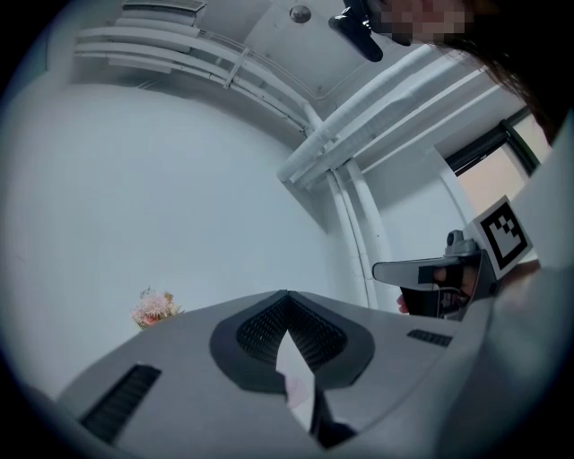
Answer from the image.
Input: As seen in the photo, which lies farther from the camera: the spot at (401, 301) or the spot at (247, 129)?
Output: The spot at (247, 129)
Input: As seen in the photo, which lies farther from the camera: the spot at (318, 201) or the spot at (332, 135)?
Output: The spot at (318, 201)
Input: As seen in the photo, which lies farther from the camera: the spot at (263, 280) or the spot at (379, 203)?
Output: The spot at (379, 203)
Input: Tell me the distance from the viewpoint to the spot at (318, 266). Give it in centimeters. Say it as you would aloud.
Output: One hundred three centimetres
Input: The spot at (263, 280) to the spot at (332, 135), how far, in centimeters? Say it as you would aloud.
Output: One hundred one centimetres
